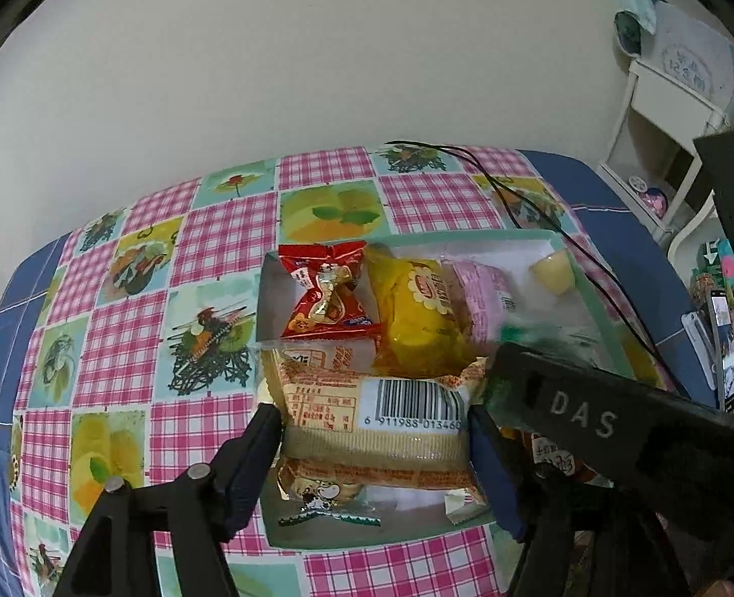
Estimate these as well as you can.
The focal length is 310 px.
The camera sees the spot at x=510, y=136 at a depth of 44 cm.
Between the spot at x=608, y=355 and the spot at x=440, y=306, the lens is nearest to the spot at x=440, y=306.
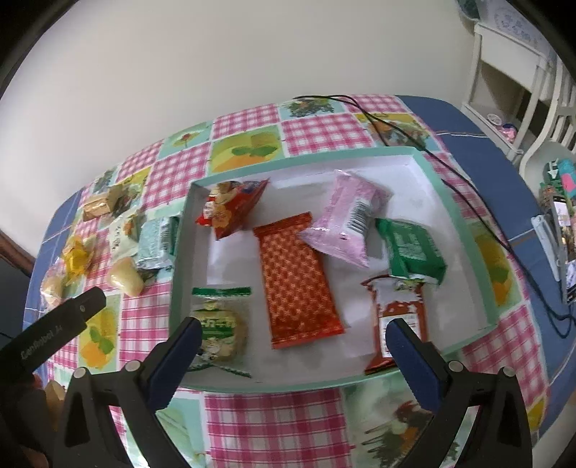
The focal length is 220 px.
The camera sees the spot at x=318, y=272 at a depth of 19 cm.
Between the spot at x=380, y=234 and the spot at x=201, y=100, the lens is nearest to the spot at x=380, y=234.
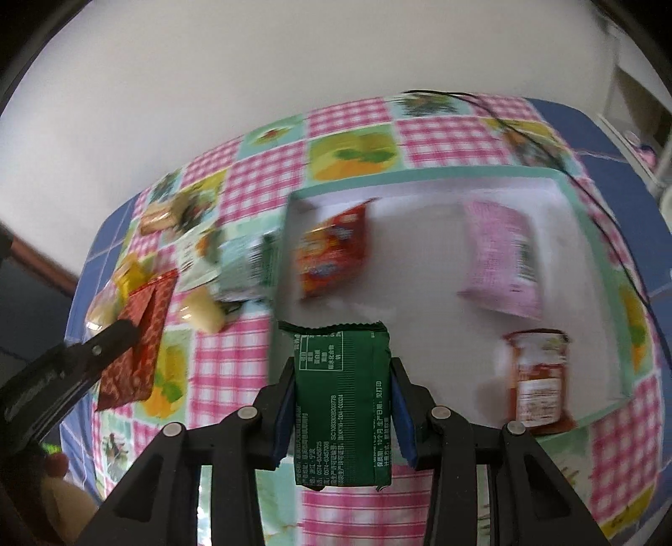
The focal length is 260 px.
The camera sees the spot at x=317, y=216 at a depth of 25 cm.
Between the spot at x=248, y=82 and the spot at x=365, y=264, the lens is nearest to the spot at x=365, y=264.
